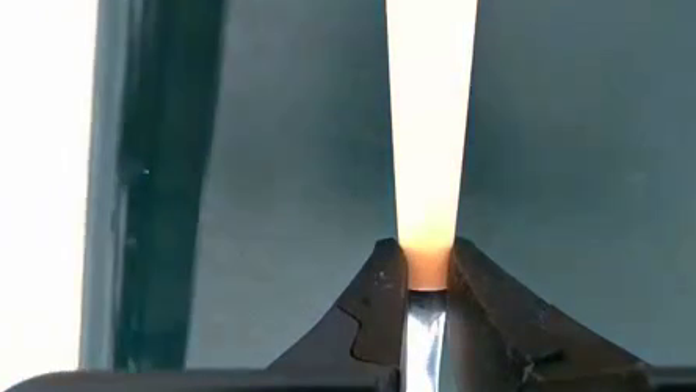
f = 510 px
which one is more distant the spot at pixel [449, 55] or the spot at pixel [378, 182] the spot at pixel [378, 182]
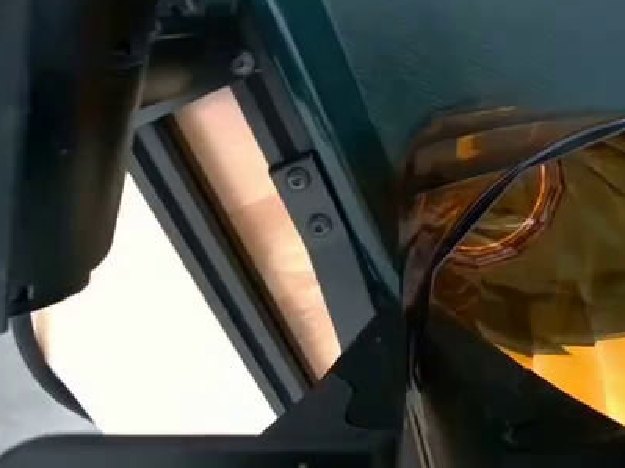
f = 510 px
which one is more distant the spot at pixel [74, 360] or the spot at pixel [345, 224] the spot at pixel [74, 360]
